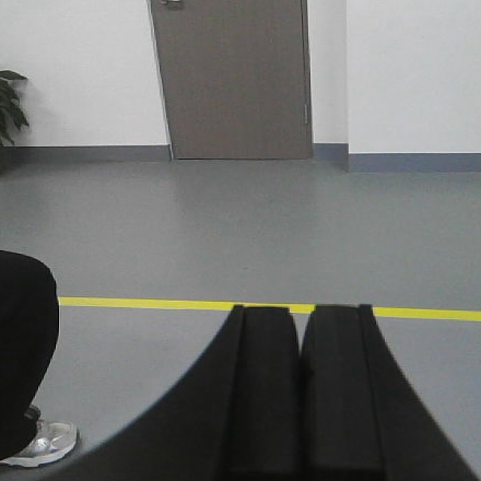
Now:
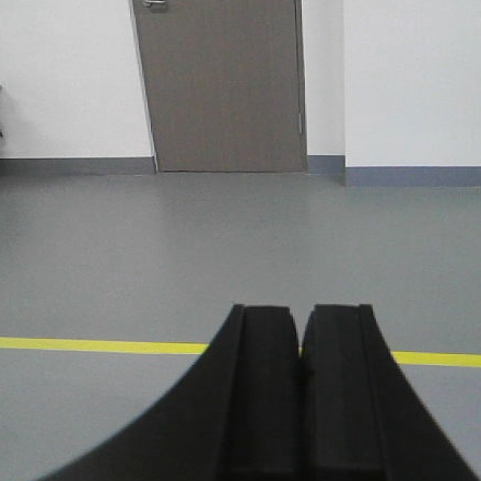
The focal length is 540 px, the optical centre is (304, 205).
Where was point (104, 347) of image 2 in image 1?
[132, 304]
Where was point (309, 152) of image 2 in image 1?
[315, 140]
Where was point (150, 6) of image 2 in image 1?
[166, 3]
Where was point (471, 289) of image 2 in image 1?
[461, 258]
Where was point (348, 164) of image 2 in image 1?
[351, 151]
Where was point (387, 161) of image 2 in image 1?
[388, 148]
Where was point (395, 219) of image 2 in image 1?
[394, 200]
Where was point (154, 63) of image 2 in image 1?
[170, 57]
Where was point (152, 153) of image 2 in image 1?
[168, 142]
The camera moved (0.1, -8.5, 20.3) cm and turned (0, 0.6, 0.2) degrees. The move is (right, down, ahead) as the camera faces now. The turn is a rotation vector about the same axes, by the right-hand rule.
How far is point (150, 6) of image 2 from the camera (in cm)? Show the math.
In image 1: (166, 3)
Lens distortion: small
Corrected for the turn = (166, 3) rotated by (0, -0.6, -0.2) degrees = (159, 3)
Parallax in x = 159 - 150 = 9 px, too small to triangulate
Estimated depth ~ 290.2 cm
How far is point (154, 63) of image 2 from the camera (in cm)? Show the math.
In image 1: (170, 57)
Lens distortion: small
Corrected for the turn = (170, 57) rotated by (0, -0.6, -0.2) degrees = (163, 57)
Parallax in x = 163 - 154 = 9 px, too small to triangulate
Estimated depth ~ 301.0 cm
